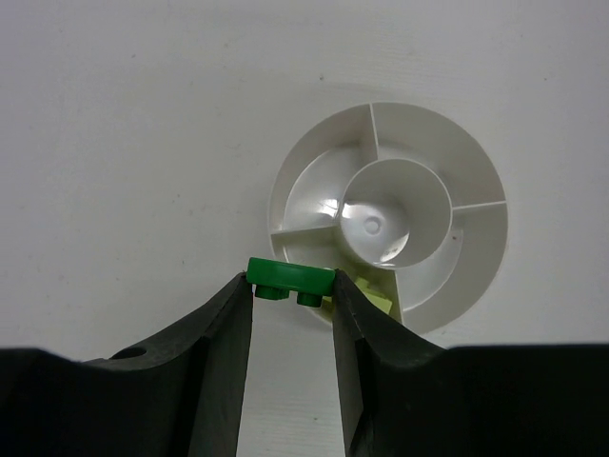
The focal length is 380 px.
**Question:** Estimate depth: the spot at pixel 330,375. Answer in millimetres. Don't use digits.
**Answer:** Three hundred sixteen millimetres.

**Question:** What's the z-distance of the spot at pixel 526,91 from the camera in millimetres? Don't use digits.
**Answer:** Three hundred thirty millimetres.

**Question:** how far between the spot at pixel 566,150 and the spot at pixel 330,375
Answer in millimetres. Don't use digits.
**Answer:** Two hundred eighty-two millimetres.

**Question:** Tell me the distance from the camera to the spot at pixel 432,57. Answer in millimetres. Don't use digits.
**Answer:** Three hundred thirty-five millimetres.

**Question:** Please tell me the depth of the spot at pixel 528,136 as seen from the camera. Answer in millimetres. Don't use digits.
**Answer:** Three hundred twenty-six millimetres.

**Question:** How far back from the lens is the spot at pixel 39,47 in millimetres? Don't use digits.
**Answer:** Three hundred forty-nine millimetres.

